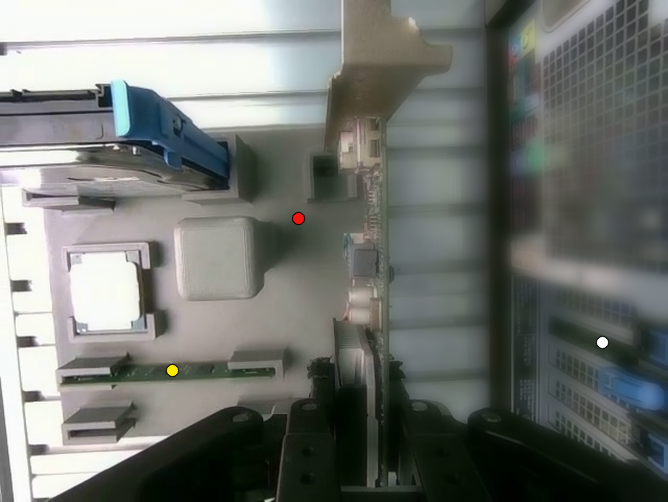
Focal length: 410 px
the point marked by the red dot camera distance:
0.282 m.
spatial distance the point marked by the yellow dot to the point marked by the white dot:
0.257 m.
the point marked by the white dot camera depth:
0.216 m.
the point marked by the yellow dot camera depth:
0.272 m.
